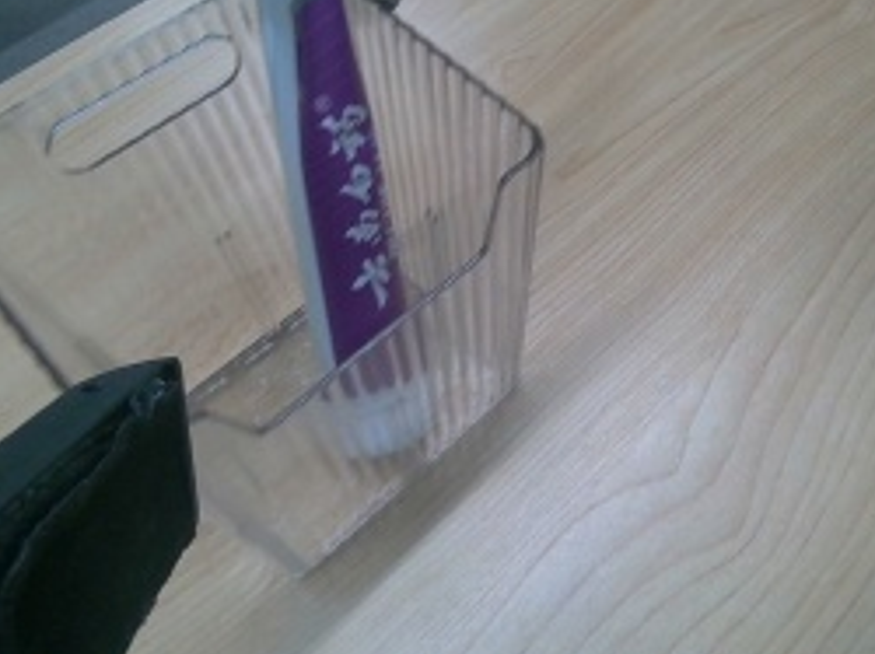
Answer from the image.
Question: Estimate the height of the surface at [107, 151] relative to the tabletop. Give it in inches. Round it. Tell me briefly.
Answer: Its height is 4 in.

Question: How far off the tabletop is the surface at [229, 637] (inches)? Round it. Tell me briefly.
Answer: Its height is 0 in.

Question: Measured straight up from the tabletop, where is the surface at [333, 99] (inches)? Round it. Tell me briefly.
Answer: Its height is 4 in.

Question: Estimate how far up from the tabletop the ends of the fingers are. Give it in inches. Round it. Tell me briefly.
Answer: I'd estimate 5 in.

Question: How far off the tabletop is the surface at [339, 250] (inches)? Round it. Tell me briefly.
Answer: It's 3 in up.

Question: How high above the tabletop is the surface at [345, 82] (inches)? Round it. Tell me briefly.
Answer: Its height is 4 in.

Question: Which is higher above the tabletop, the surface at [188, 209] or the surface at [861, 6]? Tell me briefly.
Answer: It's the surface at [188, 209].

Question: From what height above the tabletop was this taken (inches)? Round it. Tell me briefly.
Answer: The camera is at 9 in.

